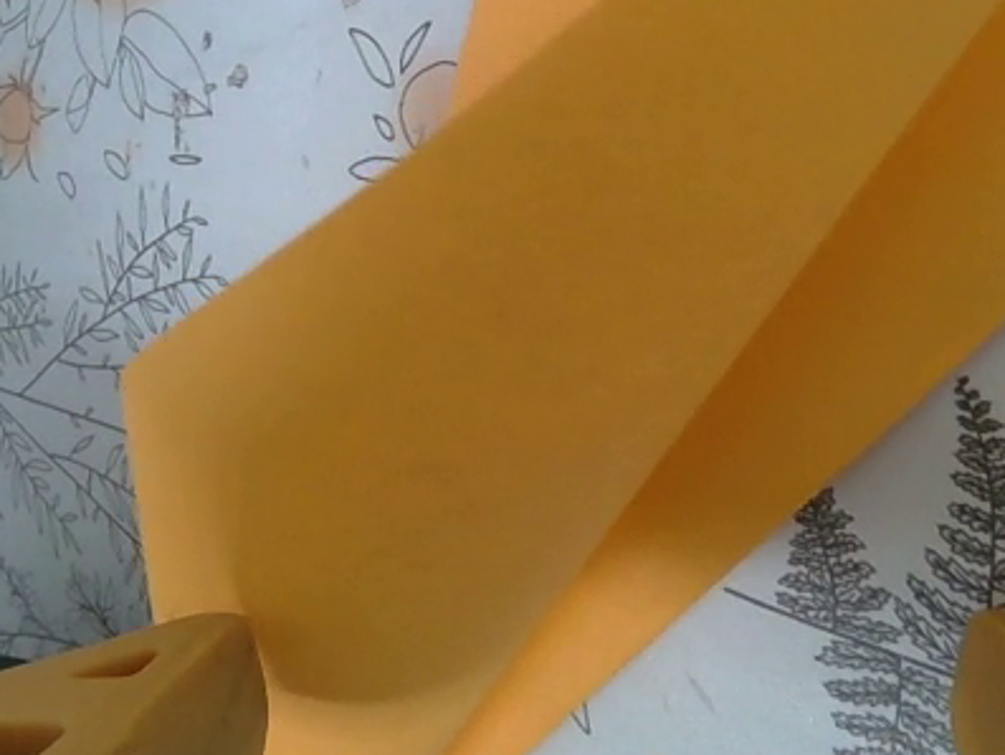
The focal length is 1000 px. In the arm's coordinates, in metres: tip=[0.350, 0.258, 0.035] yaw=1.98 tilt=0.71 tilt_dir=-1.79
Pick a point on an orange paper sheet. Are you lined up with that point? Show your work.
Orange paper sheet: at (823, 87)
Going straight down, the gripper lands at: (694, 610)
Offset right in the image ≈ 0.021 m
Offset up in the image ≈ 0.052 m
Image right, in the arm's axes = (cos(yaw), sin(yaw)) = (cos(1.98), sin(1.98)) = (-0.398, 0.917)
Image up, in the arm's axes = (-sin(yaw), cos(yaw)) = (-0.917, -0.398)
Move = offset right * image right + offset up * image up = 0.021 * (-0.398, 0.917) + 0.052 * (-0.917, -0.398) = (-0.056, -0.001) m
Target = tip + move = (0.350, 0.258) + (-0.056, -0.001) = (0.294, 0.257) m
Length of the move = sqrt((-0.056)^2 + (-0.001)^2) = 0.056 m
Lined up (within 0.02 m)? 0.056 >= 0.02, so no
